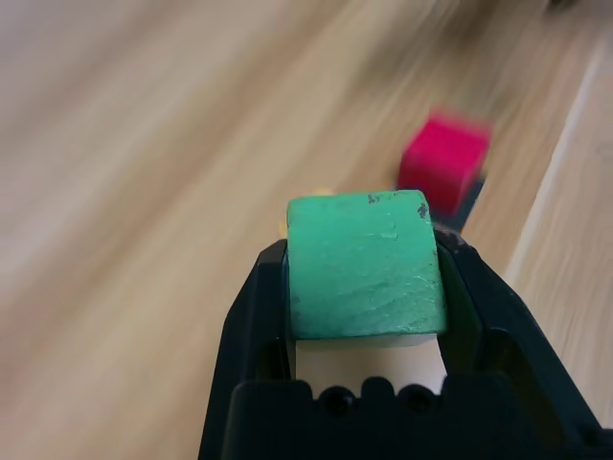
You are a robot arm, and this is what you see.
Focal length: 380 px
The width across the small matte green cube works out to 4.2 cm.
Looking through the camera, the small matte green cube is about 10.9 cm away.
